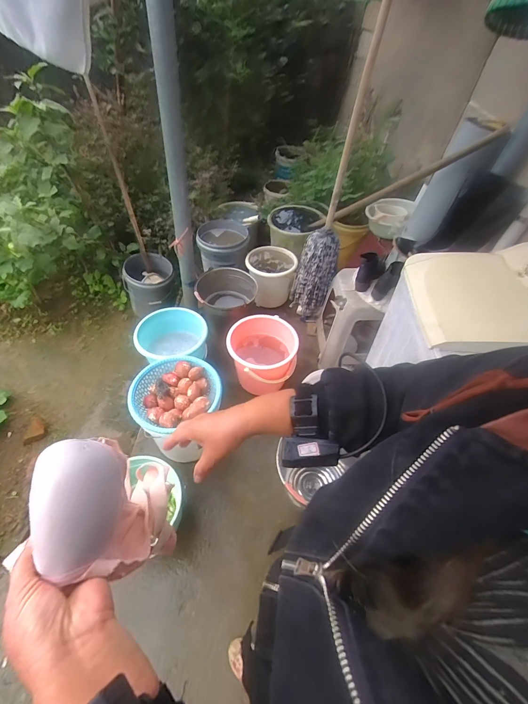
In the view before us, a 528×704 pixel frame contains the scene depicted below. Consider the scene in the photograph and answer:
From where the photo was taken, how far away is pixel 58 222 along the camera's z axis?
184.6cm

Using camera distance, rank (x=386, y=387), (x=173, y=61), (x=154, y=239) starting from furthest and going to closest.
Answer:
1. (x=154, y=239)
2. (x=173, y=61)
3. (x=386, y=387)

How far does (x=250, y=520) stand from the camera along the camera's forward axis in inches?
50.12

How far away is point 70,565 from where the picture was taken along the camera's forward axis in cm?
27.5

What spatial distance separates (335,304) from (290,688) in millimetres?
1418

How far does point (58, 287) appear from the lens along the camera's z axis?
8.042 feet

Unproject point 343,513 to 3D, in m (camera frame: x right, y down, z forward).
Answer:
(0.060, 0.122, 0.237)

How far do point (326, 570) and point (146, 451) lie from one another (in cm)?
135.1

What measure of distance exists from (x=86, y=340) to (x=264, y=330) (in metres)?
1.161

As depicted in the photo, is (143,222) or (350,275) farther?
(143,222)

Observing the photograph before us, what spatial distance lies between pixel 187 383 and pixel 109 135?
2.040 m

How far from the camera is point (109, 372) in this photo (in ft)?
6.358

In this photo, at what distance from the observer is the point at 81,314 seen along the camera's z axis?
230.9 cm

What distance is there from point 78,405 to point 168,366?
0.845 meters

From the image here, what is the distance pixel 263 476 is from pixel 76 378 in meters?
1.221

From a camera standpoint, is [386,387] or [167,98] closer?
[386,387]

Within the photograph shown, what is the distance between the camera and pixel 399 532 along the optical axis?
180mm

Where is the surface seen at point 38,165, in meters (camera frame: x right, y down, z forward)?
(-1.420, -1.177, 1.989)

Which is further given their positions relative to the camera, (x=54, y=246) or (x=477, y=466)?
(x=54, y=246)

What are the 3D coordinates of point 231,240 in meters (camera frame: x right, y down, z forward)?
(-0.225, -0.776, 2.198)

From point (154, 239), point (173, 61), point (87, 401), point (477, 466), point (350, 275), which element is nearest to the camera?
point (477, 466)

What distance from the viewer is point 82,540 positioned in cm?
29.0

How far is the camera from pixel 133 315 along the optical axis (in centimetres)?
235.1
